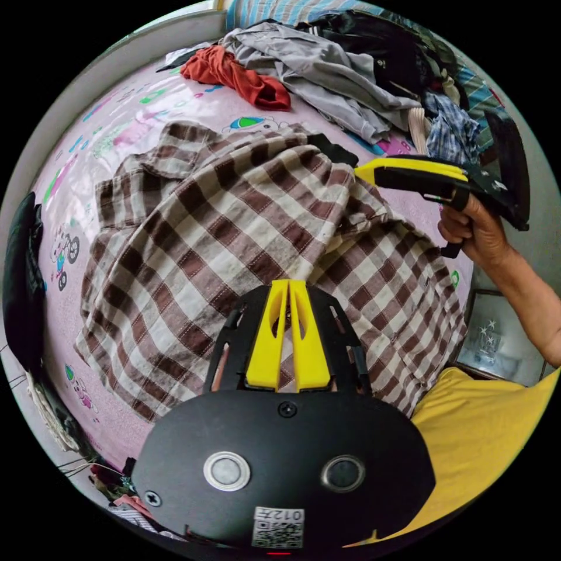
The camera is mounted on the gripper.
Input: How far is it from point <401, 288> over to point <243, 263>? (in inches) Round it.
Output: That's roughly 10 inches.
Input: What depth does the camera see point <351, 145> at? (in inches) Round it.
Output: It's about 10 inches away.
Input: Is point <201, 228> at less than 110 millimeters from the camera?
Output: no
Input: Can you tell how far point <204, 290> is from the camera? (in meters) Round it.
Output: Depth: 0.18 meters.
